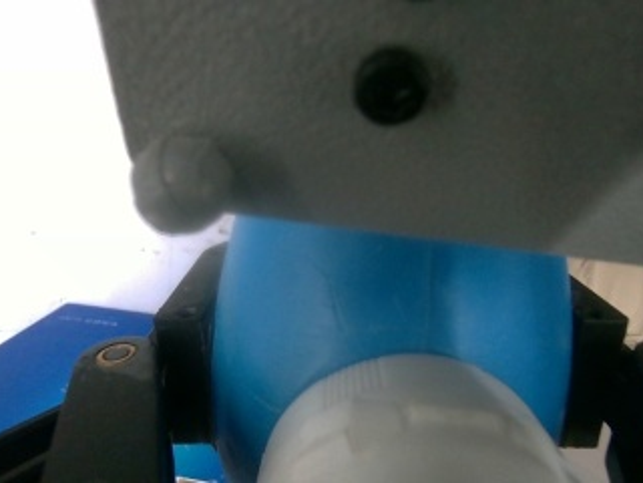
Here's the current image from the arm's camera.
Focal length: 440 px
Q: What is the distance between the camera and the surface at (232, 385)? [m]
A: 0.071
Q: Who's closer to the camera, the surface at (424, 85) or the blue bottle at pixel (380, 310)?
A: surface at (424, 85)
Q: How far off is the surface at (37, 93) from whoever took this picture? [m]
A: 0.323
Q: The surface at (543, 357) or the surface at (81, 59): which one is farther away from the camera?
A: surface at (81, 59)
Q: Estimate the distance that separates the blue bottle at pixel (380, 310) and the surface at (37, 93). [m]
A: 0.360
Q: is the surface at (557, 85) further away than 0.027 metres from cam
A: yes
